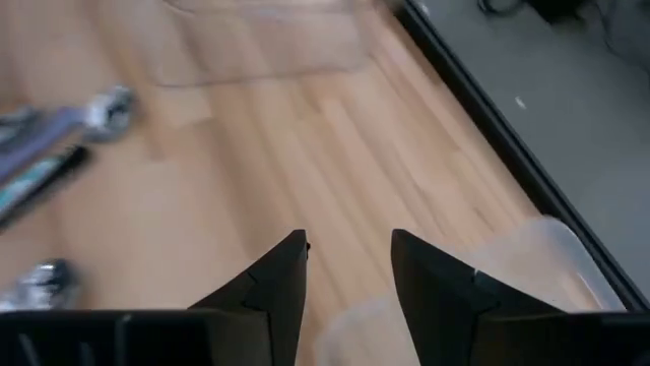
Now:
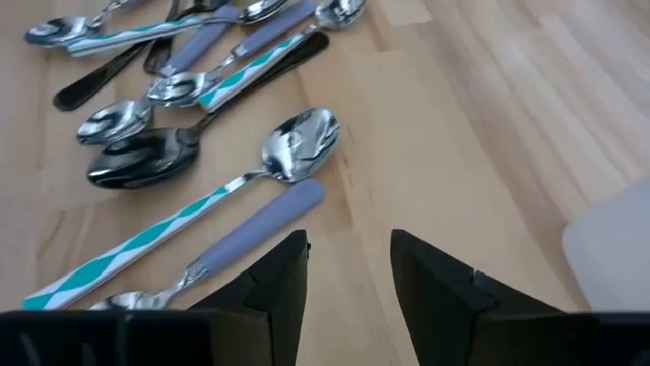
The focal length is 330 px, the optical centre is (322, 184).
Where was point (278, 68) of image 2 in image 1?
[25, 205]
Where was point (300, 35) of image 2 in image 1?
[50, 158]
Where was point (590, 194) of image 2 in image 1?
[345, 289]
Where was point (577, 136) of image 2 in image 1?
[340, 229]
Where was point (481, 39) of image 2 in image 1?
[261, 131]
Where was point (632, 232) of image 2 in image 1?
[372, 323]
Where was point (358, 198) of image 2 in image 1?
hidden
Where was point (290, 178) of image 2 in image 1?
hidden
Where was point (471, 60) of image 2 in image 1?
[248, 158]
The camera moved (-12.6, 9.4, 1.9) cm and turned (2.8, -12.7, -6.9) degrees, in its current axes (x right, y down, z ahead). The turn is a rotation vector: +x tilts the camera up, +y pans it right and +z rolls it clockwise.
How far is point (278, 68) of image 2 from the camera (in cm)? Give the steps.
In image 1: (25, 205)
Lens distortion: small
With the camera's turn undone = (25, 205) rotated by (-2.8, 12.7, 6.9) degrees = (135, 190)
Shift in x = 135 − 278 = -143 px
Pixels from centre = 135 − 322 = -187 px
Depth = (focal length × move right − pixels from centre × move ahead) ÷ shift = (330 × (-12.6) − (-187) × 1.9) ÷ (-143) = (-4158 − (-355.3)) ÷ (-143) = -3802.7 ÷ (-143) = 26.6 cm
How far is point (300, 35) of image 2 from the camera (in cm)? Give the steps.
In image 1: (50, 158)
Lens distortion: small
With the camera's turn undone = (50, 158) rotated by (-2.8, 12.7, 6.9) degrees = (159, 153)
Shift in x = 159 − 300 = -141 px
Pixels from centre = 159 − 322 = -163 px
Depth = (focal length × move right − pixels from centre × move ahead) ÷ shift = (330 × (-12.6) − (-163) × 1.9) ÷ (-141) = (-4158 − (-309.7)) ÷ (-141) = -3848.3 ÷ (-141) = 27.3 cm
